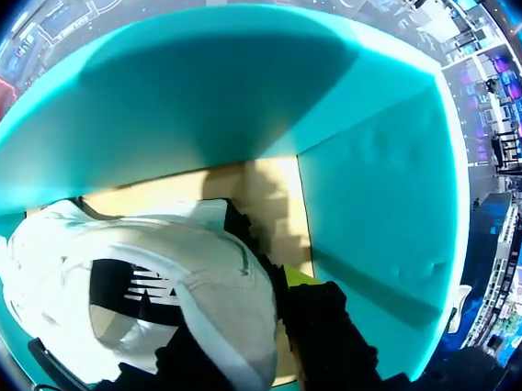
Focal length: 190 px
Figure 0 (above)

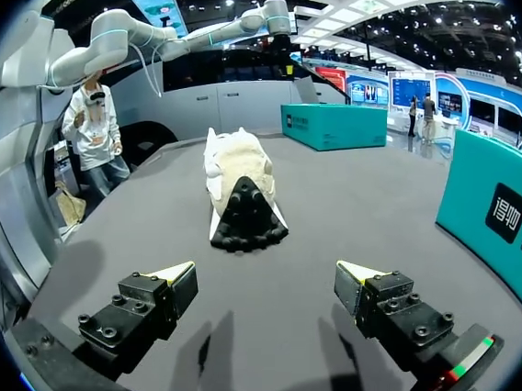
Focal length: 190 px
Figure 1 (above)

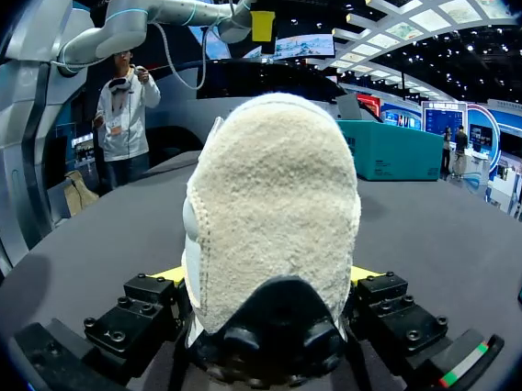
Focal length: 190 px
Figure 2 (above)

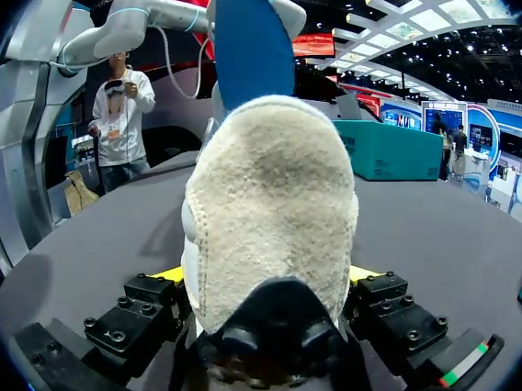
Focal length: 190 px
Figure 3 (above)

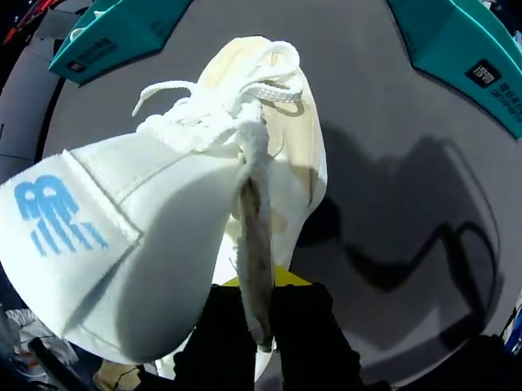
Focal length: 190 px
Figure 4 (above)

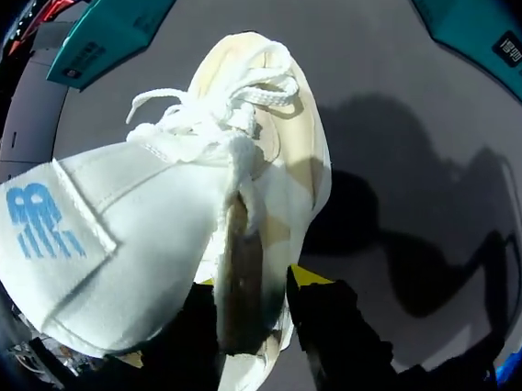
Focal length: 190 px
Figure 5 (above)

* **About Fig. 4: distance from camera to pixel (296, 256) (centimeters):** 19.6
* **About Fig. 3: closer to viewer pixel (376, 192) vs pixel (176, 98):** pixel (376, 192)
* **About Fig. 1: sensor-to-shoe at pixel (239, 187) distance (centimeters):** 18.2
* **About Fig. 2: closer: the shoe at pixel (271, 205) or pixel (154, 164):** shoe at pixel (271, 205)
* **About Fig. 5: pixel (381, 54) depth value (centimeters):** 12.3
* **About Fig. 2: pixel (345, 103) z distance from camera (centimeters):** 81.3
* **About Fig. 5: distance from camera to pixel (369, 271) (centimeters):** 13.7
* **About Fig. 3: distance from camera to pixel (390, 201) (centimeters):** 28.8
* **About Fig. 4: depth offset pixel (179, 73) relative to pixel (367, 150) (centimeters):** 4.6
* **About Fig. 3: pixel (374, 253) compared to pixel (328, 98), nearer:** pixel (374, 253)
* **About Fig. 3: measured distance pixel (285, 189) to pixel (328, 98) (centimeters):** 288.0
